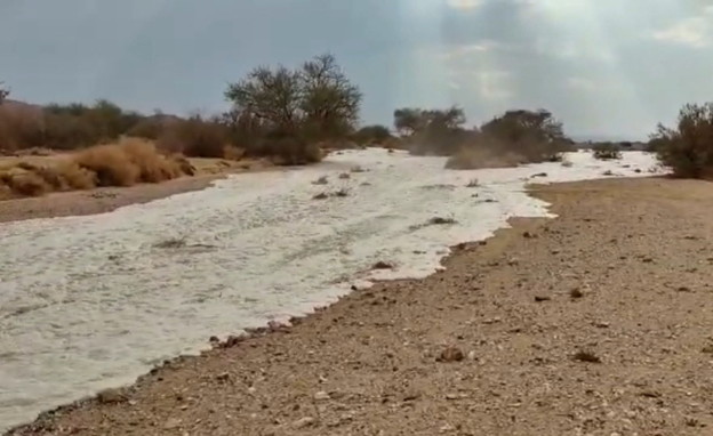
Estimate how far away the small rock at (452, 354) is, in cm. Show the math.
Endpoints: (435, 358), (464, 357)
Real size ≈ 24.3 cm
Apparent size = √((464 - 435)² + (358 - 357)²) = 29 px
Focal length ≈ 890 px
Distance from the camera = focal length · real size / apparent size = 890 · 24.3 / 29 = 745.8 cm
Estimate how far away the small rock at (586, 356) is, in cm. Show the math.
Endpoints: (572, 355), (600, 358)
Real size ≈ 22.2 cm
Apparent size = √((600 - 572)² + (358 - 355)²) = 28 px
Distance from the camera = focal length · real size / apparent size = 890 · 22.2 / 28 = 705.6 cm
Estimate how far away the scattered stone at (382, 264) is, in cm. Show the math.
Endpoints: (372, 265), (393, 265)
Real size ≈ 31.4 cm
Apparent size = 393 - 372 = 21 px
Distance from the camera = focal length · real size / apparent size = 890 · 31.4 / 21 = 1330.8 cm
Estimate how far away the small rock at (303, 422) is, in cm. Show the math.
Endpoints: (293, 425), (314, 419)
Real size ≈ 14.4 cm
Apparent size = √((314 - 293)² + (425 - 419)²) = 22 px
Distance from the camera = focal length · real size / apparent size = 890 · 14.4 / 22 = 582.5 cm
